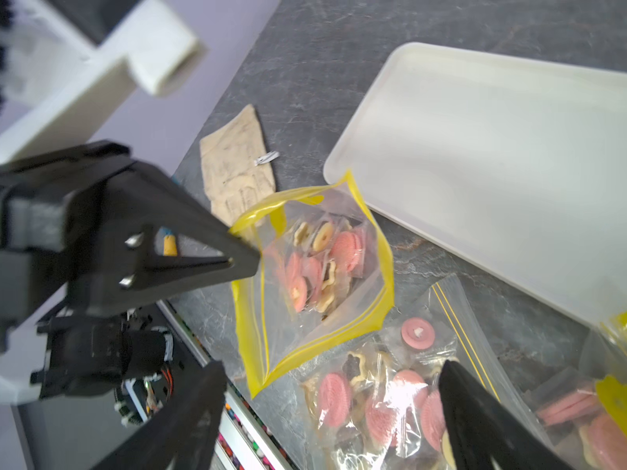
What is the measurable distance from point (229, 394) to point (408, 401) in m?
0.24

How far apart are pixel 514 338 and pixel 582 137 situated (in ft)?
0.68

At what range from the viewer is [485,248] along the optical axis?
0.27 m

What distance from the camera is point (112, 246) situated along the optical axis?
0.12m

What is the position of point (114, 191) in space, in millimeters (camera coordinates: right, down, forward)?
(-86, -18, 120)

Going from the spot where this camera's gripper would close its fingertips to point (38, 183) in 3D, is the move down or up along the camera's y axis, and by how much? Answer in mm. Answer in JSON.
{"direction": "up", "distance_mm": 66}

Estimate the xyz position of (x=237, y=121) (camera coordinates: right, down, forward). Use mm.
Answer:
(-145, -205, 514)

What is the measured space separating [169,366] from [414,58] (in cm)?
55.8

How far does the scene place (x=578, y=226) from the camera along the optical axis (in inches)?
9.31

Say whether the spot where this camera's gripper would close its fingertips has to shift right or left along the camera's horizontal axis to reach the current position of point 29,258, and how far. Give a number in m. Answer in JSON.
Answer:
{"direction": "left", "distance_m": 0.102}

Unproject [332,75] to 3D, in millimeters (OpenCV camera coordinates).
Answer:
(34, -257, 447)

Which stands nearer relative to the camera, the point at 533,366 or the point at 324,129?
the point at 533,366

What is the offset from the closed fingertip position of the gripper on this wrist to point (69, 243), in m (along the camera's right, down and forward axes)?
(-0.096, -0.045, 0.007)

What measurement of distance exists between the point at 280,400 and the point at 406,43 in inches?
19.96

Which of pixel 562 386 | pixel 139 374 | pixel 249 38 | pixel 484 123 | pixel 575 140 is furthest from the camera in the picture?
pixel 249 38

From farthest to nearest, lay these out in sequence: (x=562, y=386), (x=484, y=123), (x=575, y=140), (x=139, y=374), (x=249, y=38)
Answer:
(x=249, y=38) → (x=139, y=374) → (x=484, y=123) → (x=575, y=140) → (x=562, y=386)

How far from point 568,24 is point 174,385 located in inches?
27.04

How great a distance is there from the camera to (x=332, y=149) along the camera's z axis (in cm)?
40.2

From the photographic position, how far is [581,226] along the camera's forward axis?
236 mm

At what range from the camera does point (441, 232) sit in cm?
29.4

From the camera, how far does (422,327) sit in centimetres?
26.0

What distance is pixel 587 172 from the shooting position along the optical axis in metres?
0.24

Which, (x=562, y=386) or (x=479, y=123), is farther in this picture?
(x=479, y=123)

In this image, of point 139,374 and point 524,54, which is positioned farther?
point 139,374

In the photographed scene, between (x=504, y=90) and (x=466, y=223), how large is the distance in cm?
16.6

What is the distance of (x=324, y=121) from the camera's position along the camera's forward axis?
42.4 centimetres

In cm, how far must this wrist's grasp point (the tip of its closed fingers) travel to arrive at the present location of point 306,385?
25.2
